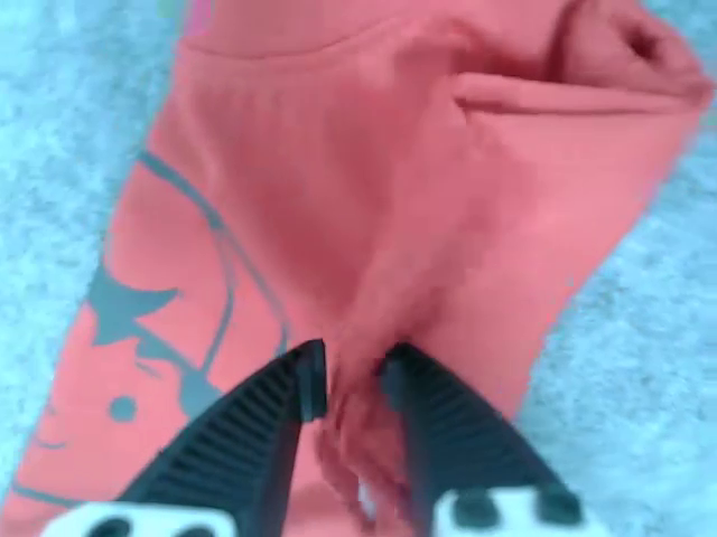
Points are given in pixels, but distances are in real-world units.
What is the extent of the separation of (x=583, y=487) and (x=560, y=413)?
2.7 cm

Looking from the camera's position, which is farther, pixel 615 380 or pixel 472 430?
pixel 615 380

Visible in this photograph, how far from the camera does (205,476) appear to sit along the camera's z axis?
8.7cm

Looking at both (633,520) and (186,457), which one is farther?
(633,520)

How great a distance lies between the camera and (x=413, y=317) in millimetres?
136

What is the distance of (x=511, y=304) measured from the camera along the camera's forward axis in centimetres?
13.5

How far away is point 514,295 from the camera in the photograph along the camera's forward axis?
134 millimetres

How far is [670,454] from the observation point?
0.15 metres

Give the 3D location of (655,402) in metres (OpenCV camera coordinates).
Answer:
(0.088, 0.039, 0.147)

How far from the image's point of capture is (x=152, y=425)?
156mm

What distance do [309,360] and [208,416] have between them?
0.093 ft

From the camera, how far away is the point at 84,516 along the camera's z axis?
2.90 inches

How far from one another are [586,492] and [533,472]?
0.09 m

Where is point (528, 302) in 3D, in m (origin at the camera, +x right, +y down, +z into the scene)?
(0.047, 0.010, 0.134)

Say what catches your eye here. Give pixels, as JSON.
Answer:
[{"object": "red shirt", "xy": [336, 200]}]

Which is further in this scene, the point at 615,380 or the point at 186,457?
the point at 615,380

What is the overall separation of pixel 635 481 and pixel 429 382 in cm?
9.2

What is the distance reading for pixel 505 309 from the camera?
0.445 feet
